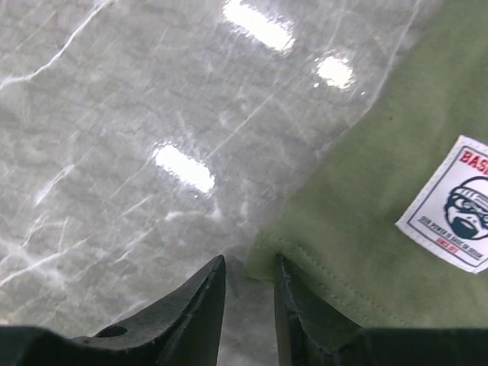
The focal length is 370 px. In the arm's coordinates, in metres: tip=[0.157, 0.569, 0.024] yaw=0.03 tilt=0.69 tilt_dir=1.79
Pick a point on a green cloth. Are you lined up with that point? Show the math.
Green cloth: at (474, 79)
Where the gripper would land, going straight down: (250, 263)
Offset right in the image ~ 0.080 m
Offset up in the image ~ 0.072 m
Image right, in the arm's axes = (cos(yaw), sin(yaw)) = (cos(0.03), sin(0.03)) = (1.000, 0.030)
Image up, in the arm's axes = (-sin(yaw), cos(yaw)) = (-0.030, 1.000)
Move = offset right * image right + offset up * image up = 0.080 * (1.000, 0.030) + 0.072 * (-0.030, 1.000) = (0.078, 0.074) m
Target = tip + move = (0.157, 0.569) + (0.078, 0.074) = (0.235, 0.643) m
Length of the move = sqrt(0.078**2 + 0.074**2) = 0.108 m
Lined up (within 0.02 m)? 0.108 >= 0.02, so no
